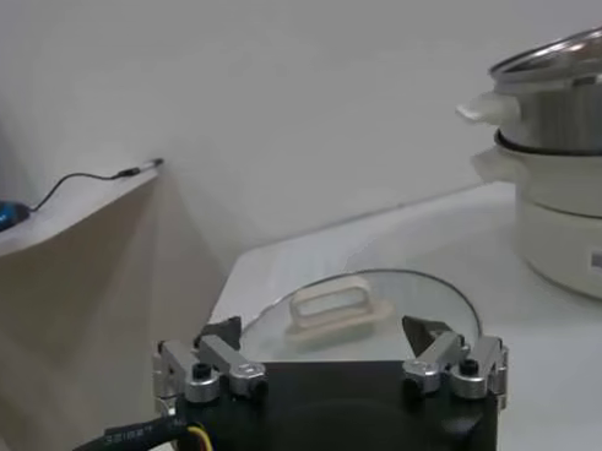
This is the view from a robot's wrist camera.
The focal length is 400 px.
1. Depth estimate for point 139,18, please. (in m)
0.679 meters
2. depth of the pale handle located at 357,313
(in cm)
41.8 centimeters
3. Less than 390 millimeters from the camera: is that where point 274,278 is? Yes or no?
no
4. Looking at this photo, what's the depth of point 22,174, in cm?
78.9 centimeters
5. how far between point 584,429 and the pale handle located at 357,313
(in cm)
20.6 centimeters
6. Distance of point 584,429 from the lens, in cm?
26.9 centimeters
